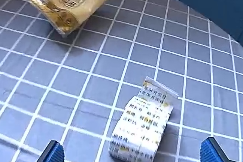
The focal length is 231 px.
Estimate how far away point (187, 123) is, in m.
0.177
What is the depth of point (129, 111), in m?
0.154
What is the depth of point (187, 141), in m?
0.167
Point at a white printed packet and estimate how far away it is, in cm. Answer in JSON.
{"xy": [142, 129], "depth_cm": 14.6}
